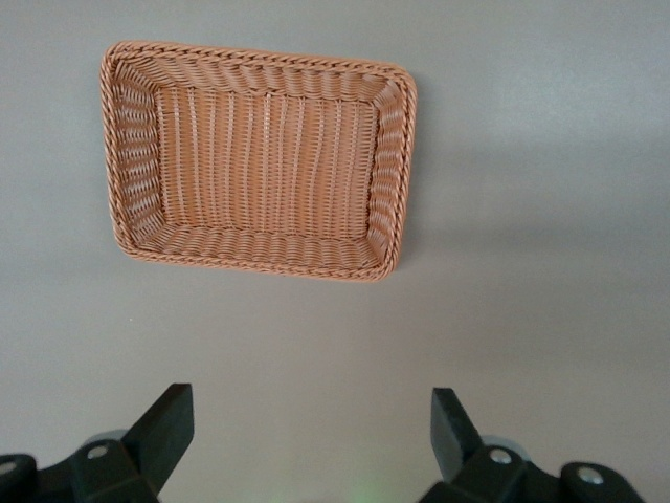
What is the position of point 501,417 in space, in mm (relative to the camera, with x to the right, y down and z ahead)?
(250, 246, 615)

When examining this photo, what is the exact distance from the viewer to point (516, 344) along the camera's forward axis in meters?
0.579

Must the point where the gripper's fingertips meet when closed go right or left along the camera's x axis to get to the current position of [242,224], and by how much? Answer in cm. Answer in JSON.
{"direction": "left", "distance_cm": 11.7}

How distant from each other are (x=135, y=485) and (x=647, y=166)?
622mm

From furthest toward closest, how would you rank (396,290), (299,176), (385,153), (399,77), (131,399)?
(131,399) → (396,290) → (299,176) → (385,153) → (399,77)

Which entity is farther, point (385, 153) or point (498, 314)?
point (498, 314)

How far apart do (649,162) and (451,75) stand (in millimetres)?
273

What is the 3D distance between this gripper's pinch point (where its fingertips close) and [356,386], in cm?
46.3

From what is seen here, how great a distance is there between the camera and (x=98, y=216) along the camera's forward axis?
54.3 cm

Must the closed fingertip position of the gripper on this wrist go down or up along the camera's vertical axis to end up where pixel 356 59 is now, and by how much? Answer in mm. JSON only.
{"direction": "up", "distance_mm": 273}

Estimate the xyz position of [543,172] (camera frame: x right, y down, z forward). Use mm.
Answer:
(260, -106, 510)

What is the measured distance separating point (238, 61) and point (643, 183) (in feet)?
1.688

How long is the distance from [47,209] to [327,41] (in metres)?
0.429

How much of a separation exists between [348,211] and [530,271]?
26.1 centimetres

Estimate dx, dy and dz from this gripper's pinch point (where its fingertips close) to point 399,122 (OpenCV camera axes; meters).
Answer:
(0.078, -0.211, 0.287)

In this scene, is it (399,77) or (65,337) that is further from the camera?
(65,337)

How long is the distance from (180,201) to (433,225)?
0.334m

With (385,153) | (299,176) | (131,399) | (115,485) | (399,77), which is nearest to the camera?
(115,485)

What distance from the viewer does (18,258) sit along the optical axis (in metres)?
0.563

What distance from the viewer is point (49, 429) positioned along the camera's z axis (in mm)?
645

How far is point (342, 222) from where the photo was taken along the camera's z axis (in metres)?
0.534

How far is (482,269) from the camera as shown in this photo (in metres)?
0.549

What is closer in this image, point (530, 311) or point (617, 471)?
point (530, 311)

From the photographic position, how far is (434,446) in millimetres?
145

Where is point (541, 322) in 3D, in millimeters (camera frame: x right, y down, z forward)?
(287, 93, 568)

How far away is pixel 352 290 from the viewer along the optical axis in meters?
0.563

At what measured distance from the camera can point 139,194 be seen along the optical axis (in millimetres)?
504
